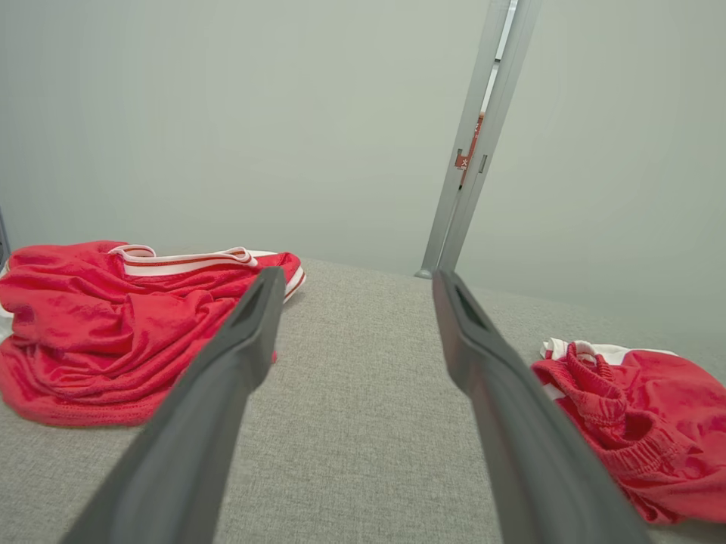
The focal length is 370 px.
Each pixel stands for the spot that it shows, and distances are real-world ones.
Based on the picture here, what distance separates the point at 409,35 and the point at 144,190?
59.8 cm

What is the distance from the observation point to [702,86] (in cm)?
63.5

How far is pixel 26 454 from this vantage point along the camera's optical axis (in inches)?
8.00

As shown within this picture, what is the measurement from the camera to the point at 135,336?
0.792 ft

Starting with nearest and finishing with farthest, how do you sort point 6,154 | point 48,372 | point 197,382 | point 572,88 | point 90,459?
point 197,382
point 90,459
point 48,372
point 572,88
point 6,154

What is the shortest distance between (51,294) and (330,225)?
1.825ft

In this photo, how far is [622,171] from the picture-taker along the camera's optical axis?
0.705 m

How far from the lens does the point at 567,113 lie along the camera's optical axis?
0.664 meters

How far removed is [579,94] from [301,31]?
1.638 ft

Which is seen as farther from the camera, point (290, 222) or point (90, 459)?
point (290, 222)

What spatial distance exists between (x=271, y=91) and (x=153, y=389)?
23.12 inches

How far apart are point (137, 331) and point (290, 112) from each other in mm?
549

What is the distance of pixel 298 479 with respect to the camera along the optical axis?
220 millimetres

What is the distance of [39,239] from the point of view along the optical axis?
0.798 m

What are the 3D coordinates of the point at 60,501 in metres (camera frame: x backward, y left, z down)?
(-0.186, 0.161, 0.123)

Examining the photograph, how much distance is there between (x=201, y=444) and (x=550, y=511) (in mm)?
55

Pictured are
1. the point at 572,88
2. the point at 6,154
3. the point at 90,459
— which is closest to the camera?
the point at 90,459

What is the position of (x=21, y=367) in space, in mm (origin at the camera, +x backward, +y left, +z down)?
(-247, 244, 69)

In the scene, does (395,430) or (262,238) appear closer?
(395,430)

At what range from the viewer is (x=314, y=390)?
27.9cm

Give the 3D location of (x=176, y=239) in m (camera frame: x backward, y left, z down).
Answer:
(-0.792, 0.410, -0.073)

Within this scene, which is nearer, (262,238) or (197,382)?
(197,382)

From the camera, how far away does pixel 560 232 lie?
764 millimetres
